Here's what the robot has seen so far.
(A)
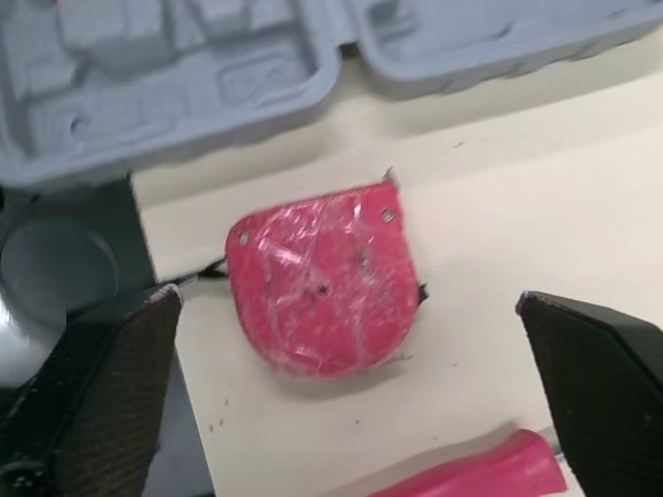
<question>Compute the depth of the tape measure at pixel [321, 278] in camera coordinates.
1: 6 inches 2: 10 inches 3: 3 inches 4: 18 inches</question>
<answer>1</answer>
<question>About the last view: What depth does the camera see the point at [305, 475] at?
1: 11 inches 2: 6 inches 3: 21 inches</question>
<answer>2</answer>
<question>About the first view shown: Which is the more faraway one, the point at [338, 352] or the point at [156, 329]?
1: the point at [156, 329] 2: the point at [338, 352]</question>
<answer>2</answer>
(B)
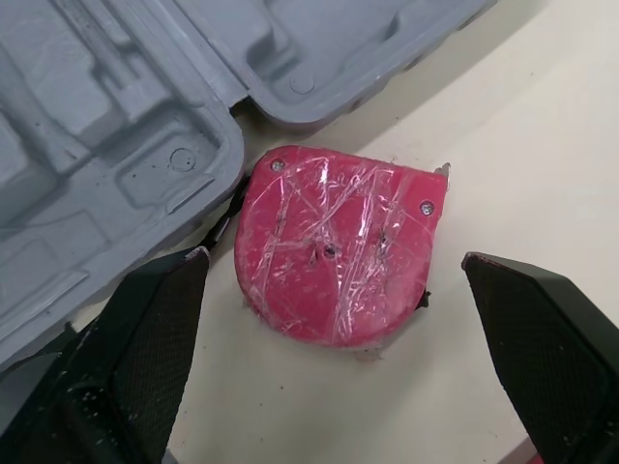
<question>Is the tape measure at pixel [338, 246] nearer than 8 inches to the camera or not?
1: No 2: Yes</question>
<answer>2</answer>
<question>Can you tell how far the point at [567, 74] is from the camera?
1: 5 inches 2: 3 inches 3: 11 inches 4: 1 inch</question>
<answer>1</answer>
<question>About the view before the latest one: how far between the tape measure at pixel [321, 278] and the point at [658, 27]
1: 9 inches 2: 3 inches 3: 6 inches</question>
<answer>3</answer>
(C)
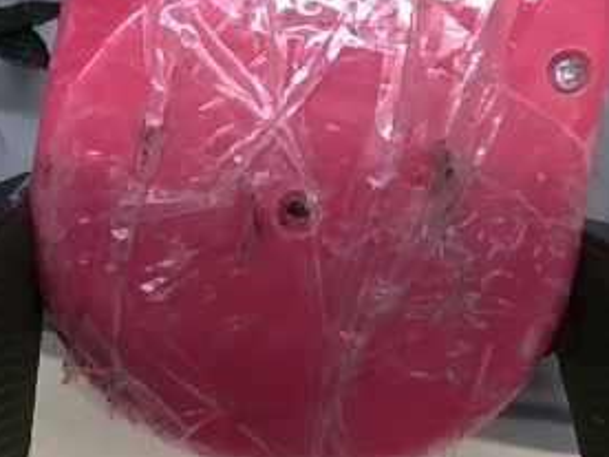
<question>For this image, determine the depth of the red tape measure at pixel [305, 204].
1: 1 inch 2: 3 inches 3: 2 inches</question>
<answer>2</answer>
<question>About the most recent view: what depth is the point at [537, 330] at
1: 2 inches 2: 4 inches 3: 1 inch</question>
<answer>2</answer>
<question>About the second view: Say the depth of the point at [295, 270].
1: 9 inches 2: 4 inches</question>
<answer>2</answer>
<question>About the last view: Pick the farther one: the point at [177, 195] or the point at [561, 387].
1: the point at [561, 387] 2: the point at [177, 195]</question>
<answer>1</answer>
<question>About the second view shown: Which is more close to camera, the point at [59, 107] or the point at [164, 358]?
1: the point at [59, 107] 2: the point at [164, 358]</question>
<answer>2</answer>
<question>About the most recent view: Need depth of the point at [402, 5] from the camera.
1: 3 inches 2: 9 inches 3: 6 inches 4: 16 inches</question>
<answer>1</answer>
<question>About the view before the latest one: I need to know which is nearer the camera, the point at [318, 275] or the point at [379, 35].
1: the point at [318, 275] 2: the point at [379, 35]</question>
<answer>1</answer>
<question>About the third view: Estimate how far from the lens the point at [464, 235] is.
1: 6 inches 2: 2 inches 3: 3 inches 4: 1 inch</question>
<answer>3</answer>
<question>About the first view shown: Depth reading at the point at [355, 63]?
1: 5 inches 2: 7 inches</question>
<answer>2</answer>
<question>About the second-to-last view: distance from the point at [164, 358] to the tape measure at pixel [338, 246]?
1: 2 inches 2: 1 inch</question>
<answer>1</answer>
